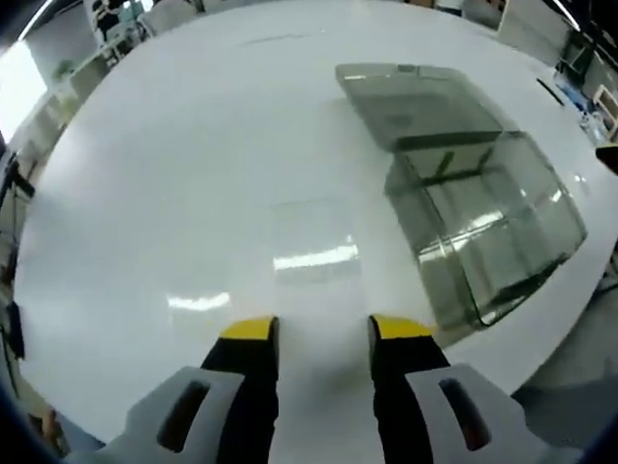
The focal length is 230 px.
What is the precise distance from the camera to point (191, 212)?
0.562ft

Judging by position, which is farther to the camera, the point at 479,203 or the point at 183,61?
the point at 183,61

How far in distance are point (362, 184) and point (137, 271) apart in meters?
0.198

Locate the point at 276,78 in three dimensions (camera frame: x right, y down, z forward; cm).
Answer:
(-4.5, -19.5, 24.9)

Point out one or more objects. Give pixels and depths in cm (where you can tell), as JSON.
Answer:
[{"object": "transparent guide fixture", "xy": [480, 219]}, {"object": "counter", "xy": [179, 181], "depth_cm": 18.7}, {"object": "white worktop", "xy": [179, 159], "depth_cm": 19.8}, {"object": "clear flat divider", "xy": [313, 238]}]

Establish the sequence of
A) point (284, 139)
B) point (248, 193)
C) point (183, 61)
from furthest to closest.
point (183, 61), point (284, 139), point (248, 193)

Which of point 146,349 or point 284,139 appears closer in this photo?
point 146,349

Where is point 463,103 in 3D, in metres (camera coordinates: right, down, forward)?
(0.159, -0.131, 0.174)

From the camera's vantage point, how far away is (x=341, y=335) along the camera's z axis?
13.0 cm

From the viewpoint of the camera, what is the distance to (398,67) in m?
0.188

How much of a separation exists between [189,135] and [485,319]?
316mm

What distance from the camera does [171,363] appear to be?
12.3cm

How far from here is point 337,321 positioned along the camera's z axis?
0.134 m

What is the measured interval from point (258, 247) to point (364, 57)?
0.317m

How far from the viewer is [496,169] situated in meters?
0.171

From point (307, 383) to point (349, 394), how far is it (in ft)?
0.085

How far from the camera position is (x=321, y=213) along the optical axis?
0.539 feet

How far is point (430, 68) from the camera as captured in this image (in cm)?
18.9
